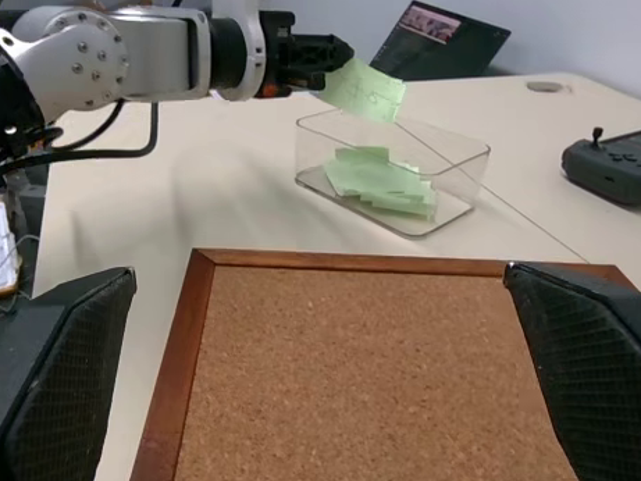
How distant is the green note at x=369, y=89 from point x=111, y=202? [centimetres]
Answer:
Around 22.6 centimeters.
How distant is point x=402, y=182 from point x=164, y=385? [centimetres]
Answer:
Around 26.4 centimeters.
How distant is point x=604, y=299 from point x=13, y=268? [centimetres]
Answer:
Around 157.6 centimeters.
How distant is point x=388, y=249 from point x=148, y=325? [centimetres]
Answer:
Around 18.0 centimeters.
how about point x=402, y=182, is it farther than 20 centimeters from the camera
Reply YES or NO.
Answer:
YES.
Identify the one closer to the camera: point x=148, y=325 or point x=388, y=249.
Answer:
Point x=148, y=325.
In this picture, how far from the camera is point x=111, y=202? [centimetres]
Answer:
Around 43.0 centimeters.
Would you say point x=604, y=299 or the green note at x=369, y=89 is farther from the camera?
Answer:
The green note at x=369, y=89.
